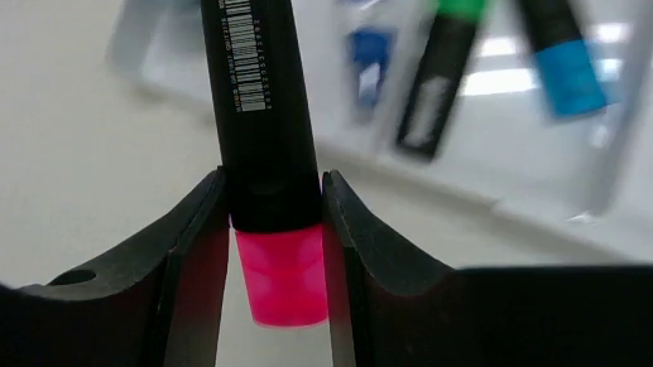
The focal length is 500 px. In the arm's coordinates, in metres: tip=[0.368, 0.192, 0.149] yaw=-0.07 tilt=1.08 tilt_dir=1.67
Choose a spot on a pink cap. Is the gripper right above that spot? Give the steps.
Pink cap: at (283, 264)
Spot straight below the gripper: (278, 181)
Offset right in the image ≈ 0.005 m
Offset up in the image ≈ -0.024 m
Image right, in the arm's axes = (cos(yaw), sin(yaw)) = (cos(-0.07), sin(-0.07)) = (0.998, -0.070)
Image up, in the arm's axes = (-sin(yaw), cos(yaw)) = (0.070, 0.998)
Move = offset right × image right + offset up × image up = 0.005 × (0.998, -0.070) + (-0.024) × (0.070, 0.998) = (0.003, -0.024) m
New position = tip + move = (0.368, 0.192) + (0.003, -0.024) = (0.371, 0.168) m
Distance to move = √(0.003² + (-0.024)²) = 0.024 m
Lined up (within 0.02 m)? 0.024 ≥ 0.02, so no
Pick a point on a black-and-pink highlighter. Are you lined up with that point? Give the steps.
Black-and-pink highlighter: at (249, 28)
Spot straight below the gripper: (278, 181)
Offset right in the image ≈ 0.001 m
Offset up in the image ≈ 0.039 m
Image right, in the arm's axes = (cos(yaw), sin(yaw)) = (cos(-0.07), sin(-0.07)) = (0.998, -0.070)
Image up, in the arm's axes = (-sin(yaw), cos(yaw)) = (0.070, 0.998)
Move = offset right × image right + offset up × image up = 0.001 × (0.998, -0.070) + 0.039 × (0.070, 0.998) = (0.004, 0.039) m
New position = tip + move = (0.368, 0.192) + (0.004, 0.039) = (0.372, 0.231) m
Distance to move = √(0.004² + 0.039²) = 0.039 m
Lined up (within 0.02 m)? 0.039 ≥ 0.02, so no
